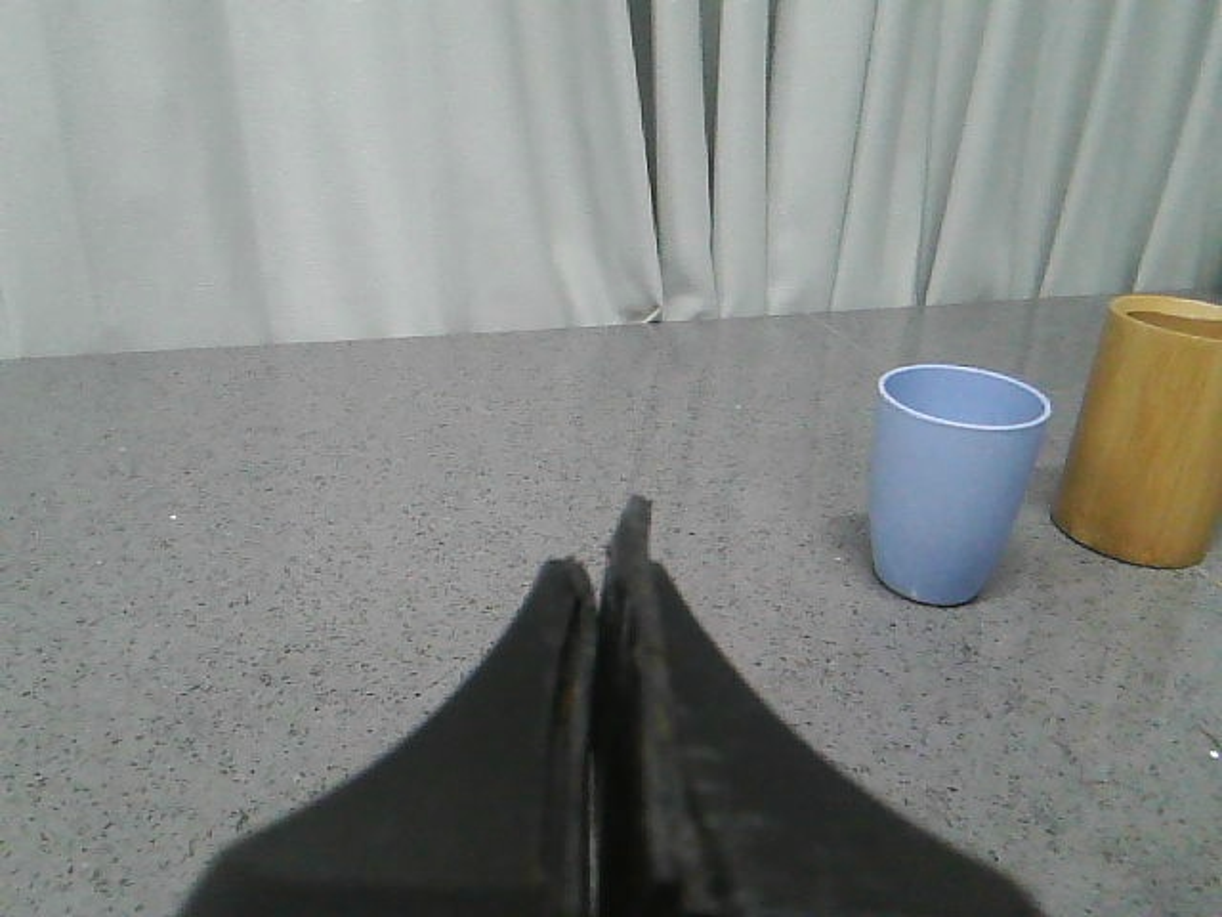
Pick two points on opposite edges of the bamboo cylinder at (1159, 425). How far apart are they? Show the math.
Real span ≈ 14.8 cm
Endpoints: (1125, 560), (1192, 301)
Span in pixels = √((1192 − 1125)² + (560 − 301)²) = 268 px
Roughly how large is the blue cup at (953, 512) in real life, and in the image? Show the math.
Real span ≈ 12.0 cm
Endpoints: (945, 603), (967, 368)
Span in pixels = √((967 − 945)² + (603 − 368)²) = 236 px
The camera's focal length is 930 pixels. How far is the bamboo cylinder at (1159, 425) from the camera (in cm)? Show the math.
Depth = focal length × real span / span in pixels = 930 × 14.8 / 268 = 51.4 cm
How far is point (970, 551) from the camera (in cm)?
45.3
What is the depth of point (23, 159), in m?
0.671
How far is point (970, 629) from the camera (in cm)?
45.7
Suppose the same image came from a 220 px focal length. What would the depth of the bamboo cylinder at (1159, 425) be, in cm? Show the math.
Depth = focal length × real span / span in pixels = 220 × 14.8 / 268 = 12.1 cm
